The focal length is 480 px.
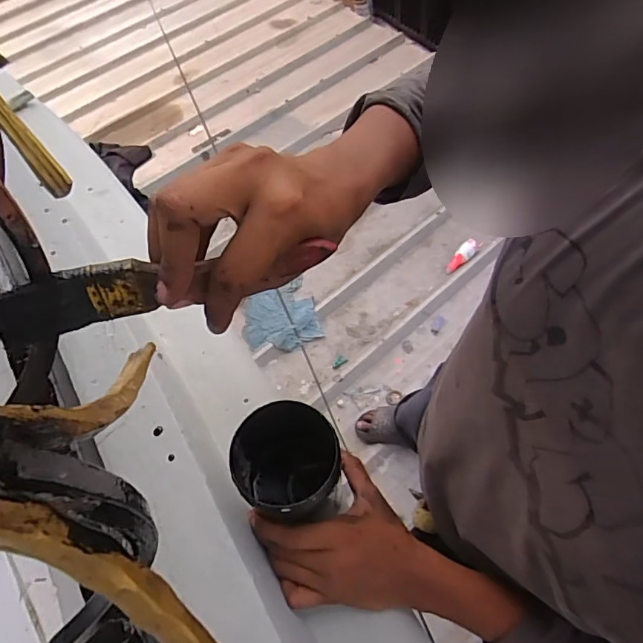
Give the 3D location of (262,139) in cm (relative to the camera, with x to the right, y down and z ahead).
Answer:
(-26.6, -81.8, 215.3)

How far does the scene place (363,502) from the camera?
0.433 meters

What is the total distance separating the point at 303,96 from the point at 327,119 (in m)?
0.228

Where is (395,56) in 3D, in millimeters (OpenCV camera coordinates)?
(393, -1408, 2544)

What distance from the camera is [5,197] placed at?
0.193 meters

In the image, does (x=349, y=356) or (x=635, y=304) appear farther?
(x=349, y=356)

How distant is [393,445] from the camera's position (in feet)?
4.805

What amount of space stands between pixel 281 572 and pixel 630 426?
0.305 m

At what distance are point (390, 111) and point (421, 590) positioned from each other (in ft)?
1.313

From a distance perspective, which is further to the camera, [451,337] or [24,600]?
[451,337]

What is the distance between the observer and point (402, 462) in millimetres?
1443

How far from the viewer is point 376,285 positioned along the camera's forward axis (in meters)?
1.850

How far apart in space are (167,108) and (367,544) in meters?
2.558

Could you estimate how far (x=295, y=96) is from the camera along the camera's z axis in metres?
2.404

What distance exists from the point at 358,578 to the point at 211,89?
8.395ft

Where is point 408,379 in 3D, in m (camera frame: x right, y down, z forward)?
(0.288, 0.194, 1.594)

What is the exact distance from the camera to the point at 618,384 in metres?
0.251

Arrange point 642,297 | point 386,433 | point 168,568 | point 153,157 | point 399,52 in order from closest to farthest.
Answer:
point 642,297
point 168,568
point 386,433
point 153,157
point 399,52

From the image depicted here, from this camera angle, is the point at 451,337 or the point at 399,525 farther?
the point at 451,337

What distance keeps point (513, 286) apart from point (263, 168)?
19.0cm

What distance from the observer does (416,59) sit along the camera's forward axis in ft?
8.412

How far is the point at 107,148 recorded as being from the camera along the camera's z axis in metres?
2.189

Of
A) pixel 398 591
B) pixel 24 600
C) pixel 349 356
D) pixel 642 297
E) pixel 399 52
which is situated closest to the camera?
pixel 642 297
